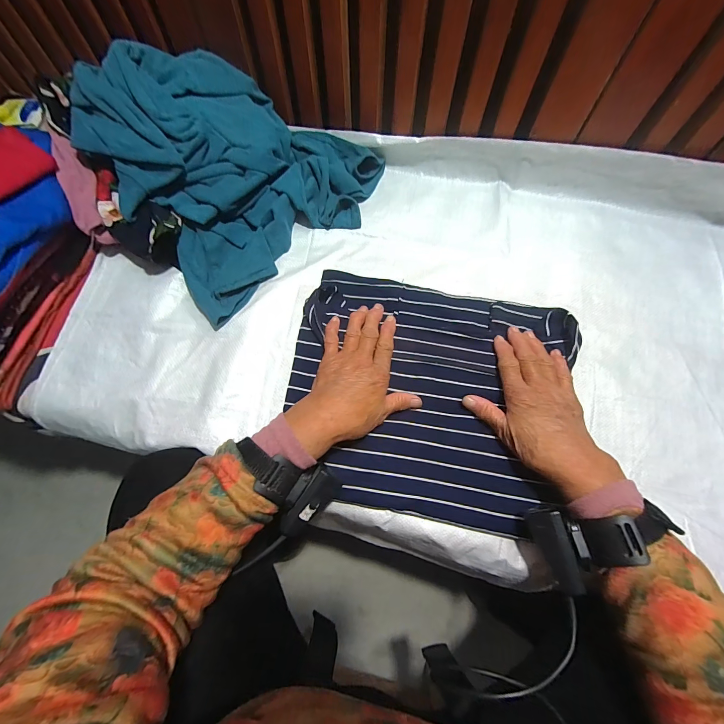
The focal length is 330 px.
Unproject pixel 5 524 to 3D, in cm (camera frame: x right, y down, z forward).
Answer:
(-82.3, 37.4, 76.3)

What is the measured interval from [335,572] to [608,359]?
64.1 centimetres

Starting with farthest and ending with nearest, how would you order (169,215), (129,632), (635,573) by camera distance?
1. (169,215)
2. (635,573)
3. (129,632)

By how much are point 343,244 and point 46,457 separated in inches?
31.52

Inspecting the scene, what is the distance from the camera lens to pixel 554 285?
0.43 m

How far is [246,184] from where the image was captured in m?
0.45

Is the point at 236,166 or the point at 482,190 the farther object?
the point at 482,190

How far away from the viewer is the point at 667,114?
1.211 feet

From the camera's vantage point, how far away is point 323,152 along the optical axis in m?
0.48

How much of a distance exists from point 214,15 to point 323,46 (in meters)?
0.14

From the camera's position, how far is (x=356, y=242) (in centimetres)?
46.8

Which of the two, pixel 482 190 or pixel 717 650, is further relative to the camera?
pixel 482 190

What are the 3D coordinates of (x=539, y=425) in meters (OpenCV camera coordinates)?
(0.175, 0.063, 0.326)

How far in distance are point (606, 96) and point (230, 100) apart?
17.67 inches

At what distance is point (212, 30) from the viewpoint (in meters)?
0.41

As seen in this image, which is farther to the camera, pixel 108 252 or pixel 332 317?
pixel 108 252

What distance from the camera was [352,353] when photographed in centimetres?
37.9

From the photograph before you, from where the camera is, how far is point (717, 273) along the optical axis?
1.403 ft

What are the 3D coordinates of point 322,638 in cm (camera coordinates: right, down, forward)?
(-4.5, 31.6, 37.9)

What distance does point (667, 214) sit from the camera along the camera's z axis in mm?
454

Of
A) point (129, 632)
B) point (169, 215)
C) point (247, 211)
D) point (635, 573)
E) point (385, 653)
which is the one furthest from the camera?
point (385, 653)

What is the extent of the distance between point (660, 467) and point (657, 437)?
0.03 metres

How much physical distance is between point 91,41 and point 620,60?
0.68 m
